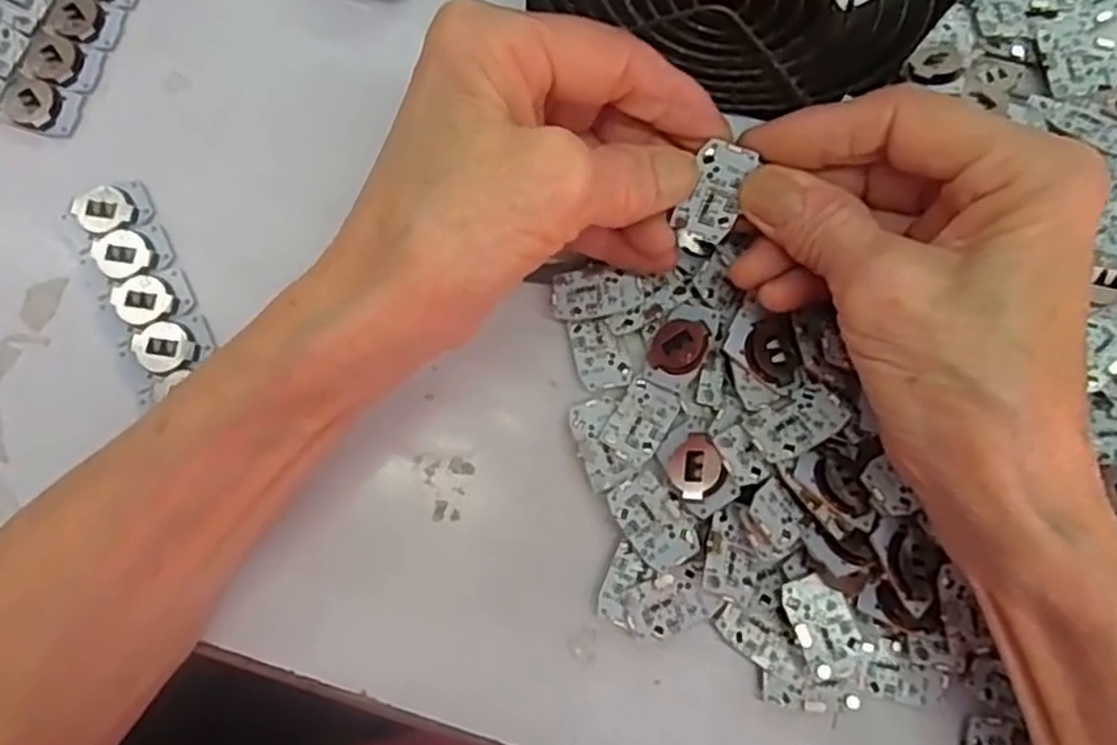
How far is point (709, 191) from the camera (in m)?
0.227
